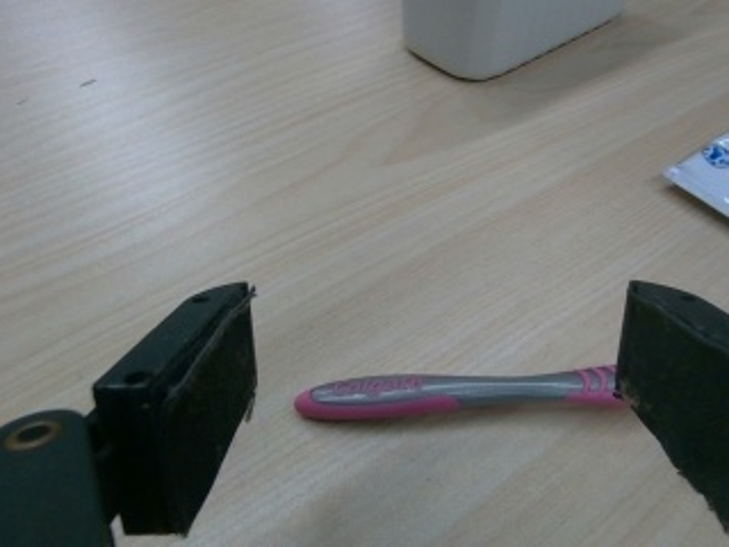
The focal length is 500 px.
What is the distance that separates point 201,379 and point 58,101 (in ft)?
0.83

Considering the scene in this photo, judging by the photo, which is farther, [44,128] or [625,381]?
[44,128]

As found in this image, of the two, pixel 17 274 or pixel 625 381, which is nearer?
pixel 625 381

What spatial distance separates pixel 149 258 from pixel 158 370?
136 millimetres

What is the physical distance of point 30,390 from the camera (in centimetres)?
16.0

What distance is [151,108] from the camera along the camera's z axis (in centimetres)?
25.8

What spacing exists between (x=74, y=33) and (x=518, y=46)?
0.27 metres

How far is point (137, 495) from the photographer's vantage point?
70mm

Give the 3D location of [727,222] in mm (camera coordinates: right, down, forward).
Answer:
(149, -21, 191)

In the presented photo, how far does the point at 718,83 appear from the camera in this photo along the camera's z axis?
0.25m

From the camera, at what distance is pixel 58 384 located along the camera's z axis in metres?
0.16

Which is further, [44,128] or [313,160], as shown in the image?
[44,128]

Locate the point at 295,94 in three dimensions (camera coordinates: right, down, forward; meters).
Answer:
(-0.036, -0.093, 0.260)

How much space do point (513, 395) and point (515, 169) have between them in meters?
0.11

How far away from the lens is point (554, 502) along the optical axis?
13.0 cm

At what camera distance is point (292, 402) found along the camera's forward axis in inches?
6.01

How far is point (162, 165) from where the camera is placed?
0.746 feet

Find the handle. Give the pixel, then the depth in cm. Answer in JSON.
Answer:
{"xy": [452, 395], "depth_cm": 14.2}
